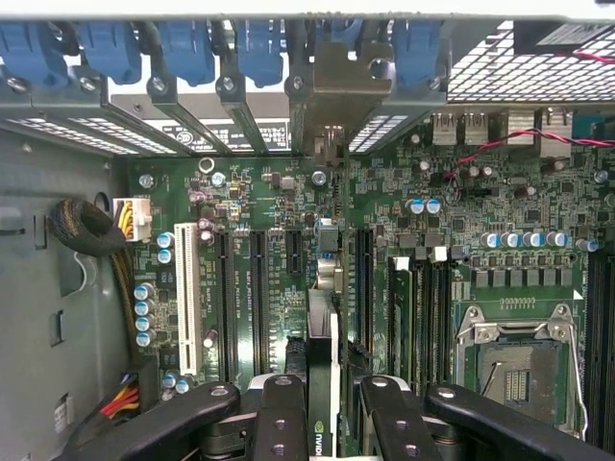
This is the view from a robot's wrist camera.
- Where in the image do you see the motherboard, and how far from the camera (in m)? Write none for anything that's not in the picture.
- (259, 201), 0.221 meters
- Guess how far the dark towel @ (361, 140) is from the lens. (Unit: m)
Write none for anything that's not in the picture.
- none
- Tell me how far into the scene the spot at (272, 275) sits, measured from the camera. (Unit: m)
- 0.224 meters from the camera.
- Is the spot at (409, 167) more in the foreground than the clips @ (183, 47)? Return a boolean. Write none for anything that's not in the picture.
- false
